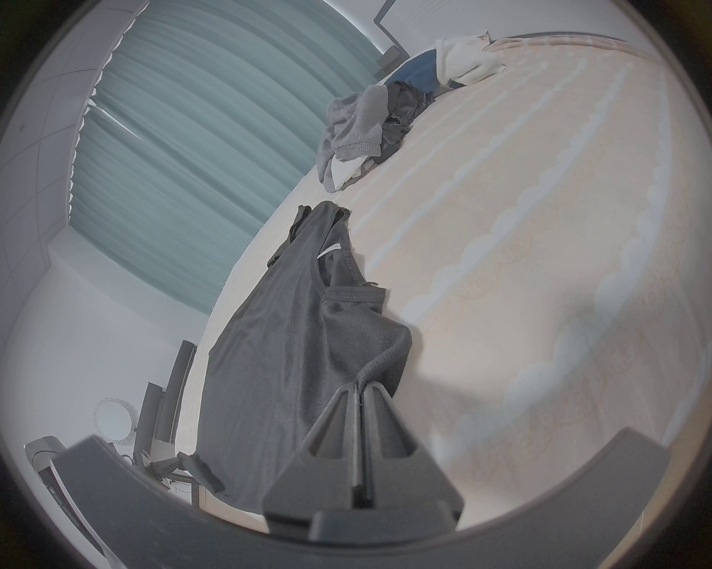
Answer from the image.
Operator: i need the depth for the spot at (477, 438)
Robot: It's 6.3 centimeters away.
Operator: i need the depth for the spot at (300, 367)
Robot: It's 15.6 centimeters away.
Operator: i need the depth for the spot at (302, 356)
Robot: It's 15.9 centimeters away.
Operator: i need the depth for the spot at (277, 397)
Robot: It's 17.2 centimeters away.
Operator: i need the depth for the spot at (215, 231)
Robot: It's 152.0 centimeters away.
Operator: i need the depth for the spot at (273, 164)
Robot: It's 127.6 centimeters away.
